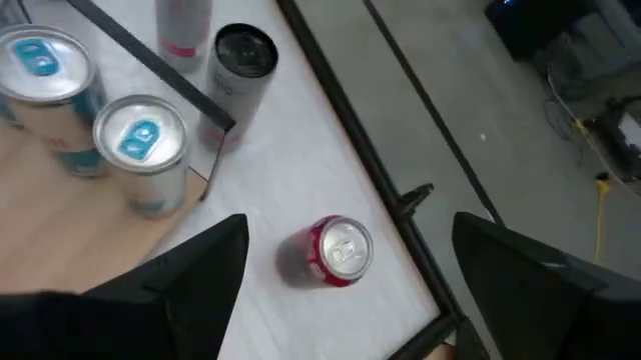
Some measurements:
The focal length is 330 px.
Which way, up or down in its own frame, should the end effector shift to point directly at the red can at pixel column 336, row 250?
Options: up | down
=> down
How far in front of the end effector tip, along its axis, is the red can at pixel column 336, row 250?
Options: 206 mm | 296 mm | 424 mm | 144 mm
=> 144 mm
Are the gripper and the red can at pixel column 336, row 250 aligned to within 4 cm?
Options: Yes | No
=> No
